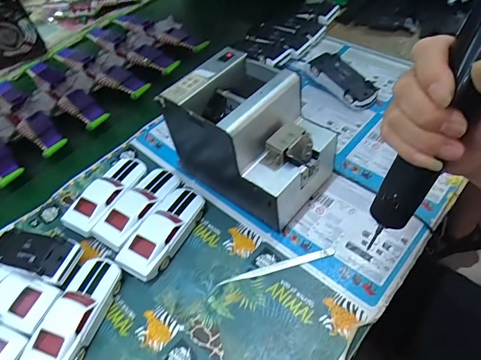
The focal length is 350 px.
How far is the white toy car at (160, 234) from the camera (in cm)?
45.0
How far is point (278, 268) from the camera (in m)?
0.412
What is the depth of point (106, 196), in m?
0.478
